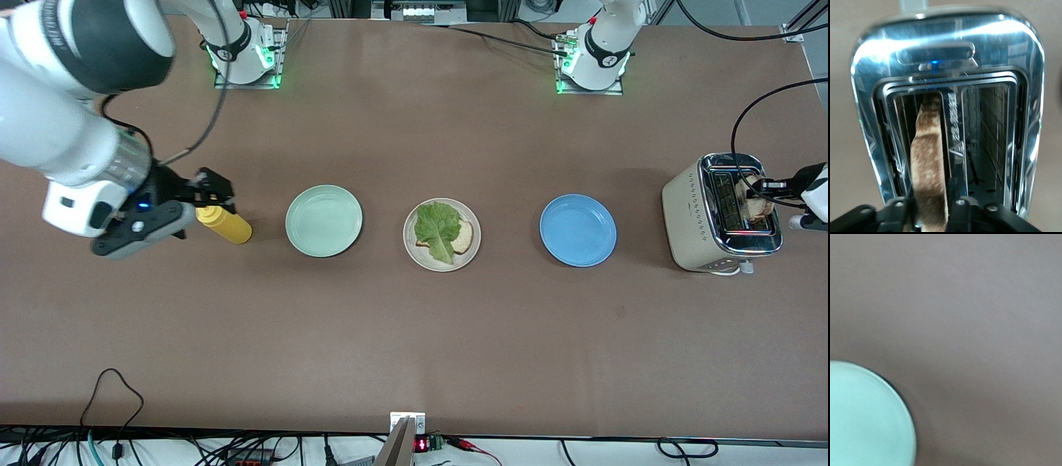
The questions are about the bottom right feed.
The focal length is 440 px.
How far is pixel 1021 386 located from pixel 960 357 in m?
0.08

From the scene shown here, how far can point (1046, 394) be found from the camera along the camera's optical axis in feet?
1.77

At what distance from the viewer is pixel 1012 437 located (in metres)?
0.55

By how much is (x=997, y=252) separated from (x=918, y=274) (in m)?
0.10

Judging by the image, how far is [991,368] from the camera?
543 millimetres

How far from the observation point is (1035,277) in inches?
20.90

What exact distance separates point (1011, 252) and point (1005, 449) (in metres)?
0.24

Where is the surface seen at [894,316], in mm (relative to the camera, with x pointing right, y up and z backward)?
(-66, 43, -551)

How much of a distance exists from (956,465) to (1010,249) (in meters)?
0.28

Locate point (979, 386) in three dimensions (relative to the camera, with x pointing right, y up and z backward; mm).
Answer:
(41, -45, -546)

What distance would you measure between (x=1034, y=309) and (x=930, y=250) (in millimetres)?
147

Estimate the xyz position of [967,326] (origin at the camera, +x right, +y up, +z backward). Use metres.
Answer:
(0.026, 0.029, -0.543)

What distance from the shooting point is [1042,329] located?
1.752 ft

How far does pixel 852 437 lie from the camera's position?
55.8 centimetres

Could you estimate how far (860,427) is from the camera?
0.56 metres

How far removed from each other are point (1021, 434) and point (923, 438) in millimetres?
123

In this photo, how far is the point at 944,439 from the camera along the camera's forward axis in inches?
21.82

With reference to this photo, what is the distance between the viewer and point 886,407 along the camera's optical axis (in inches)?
21.58
